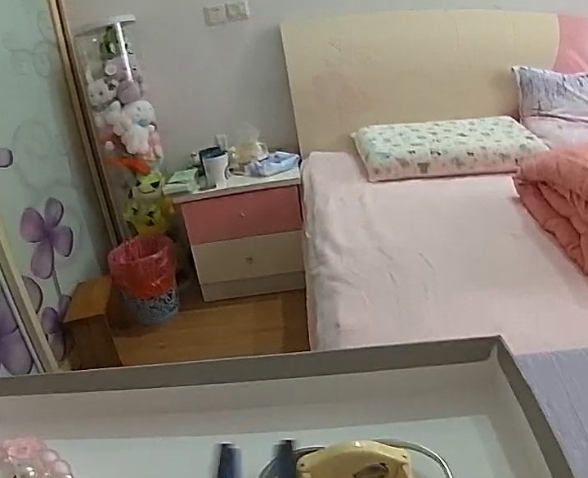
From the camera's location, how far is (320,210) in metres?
1.488

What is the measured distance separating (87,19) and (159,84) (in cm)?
44.3

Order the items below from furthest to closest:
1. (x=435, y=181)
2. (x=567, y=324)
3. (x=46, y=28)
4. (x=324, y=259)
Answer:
(x=46, y=28), (x=435, y=181), (x=324, y=259), (x=567, y=324)

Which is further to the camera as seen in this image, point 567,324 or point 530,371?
point 567,324

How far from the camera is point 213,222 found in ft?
6.070

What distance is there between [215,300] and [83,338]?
1.833 ft

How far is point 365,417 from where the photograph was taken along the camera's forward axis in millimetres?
252

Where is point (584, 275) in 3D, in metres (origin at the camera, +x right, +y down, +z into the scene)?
(0.630, 0.052, 0.966)

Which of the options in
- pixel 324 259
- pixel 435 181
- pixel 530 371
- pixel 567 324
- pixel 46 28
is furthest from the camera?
pixel 46 28

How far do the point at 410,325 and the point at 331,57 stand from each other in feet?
4.418

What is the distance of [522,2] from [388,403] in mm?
2171

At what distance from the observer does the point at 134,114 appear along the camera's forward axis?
186.2 centimetres

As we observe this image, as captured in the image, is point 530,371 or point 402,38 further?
point 402,38

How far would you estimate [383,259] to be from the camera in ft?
3.725

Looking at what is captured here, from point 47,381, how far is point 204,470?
0.395 ft

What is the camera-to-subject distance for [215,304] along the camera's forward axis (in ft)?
6.357

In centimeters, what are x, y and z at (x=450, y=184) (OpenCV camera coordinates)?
(48.8, -18.2, 153.5)

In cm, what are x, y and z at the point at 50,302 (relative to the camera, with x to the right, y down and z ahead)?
(-82.6, 19.3, 156.8)

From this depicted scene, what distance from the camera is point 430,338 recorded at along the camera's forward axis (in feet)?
2.761

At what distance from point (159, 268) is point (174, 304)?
0.528ft

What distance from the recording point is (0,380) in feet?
0.907

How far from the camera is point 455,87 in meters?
1.924

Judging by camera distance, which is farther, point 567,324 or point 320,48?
point 320,48
